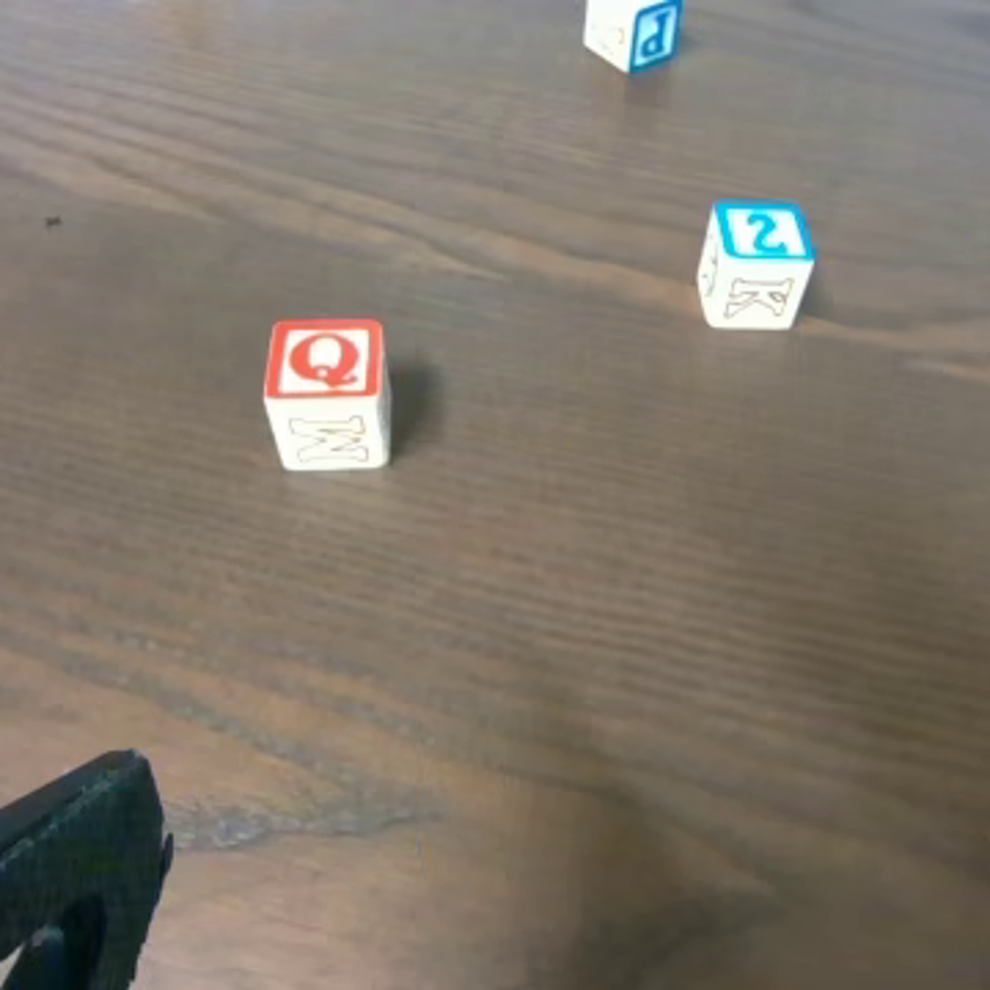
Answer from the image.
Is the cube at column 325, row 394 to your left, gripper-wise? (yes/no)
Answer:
yes
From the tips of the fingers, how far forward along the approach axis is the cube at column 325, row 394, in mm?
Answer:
151 mm
